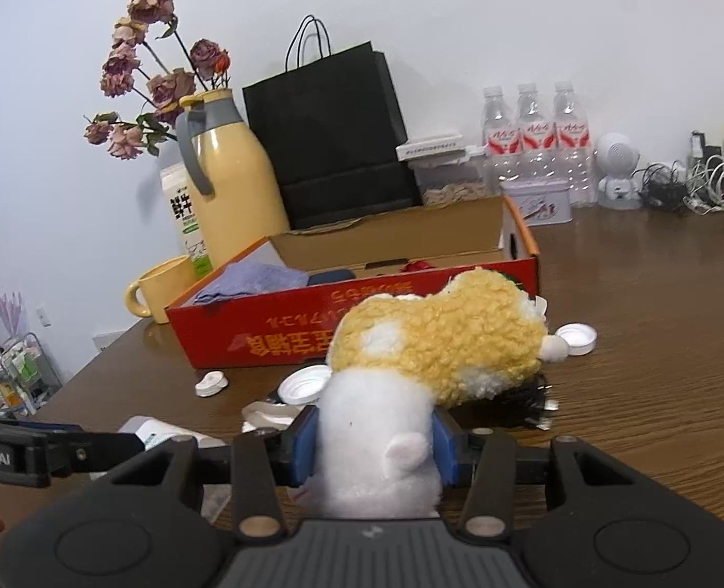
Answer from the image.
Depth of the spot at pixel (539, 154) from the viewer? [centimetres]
55.6 centimetres.
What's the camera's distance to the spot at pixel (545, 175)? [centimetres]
56.1 centimetres.
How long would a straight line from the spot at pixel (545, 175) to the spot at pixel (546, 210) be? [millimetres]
90 millimetres.
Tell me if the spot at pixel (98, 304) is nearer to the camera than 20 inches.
No.
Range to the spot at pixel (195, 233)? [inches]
25.6 inches.
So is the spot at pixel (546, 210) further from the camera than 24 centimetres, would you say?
Yes.
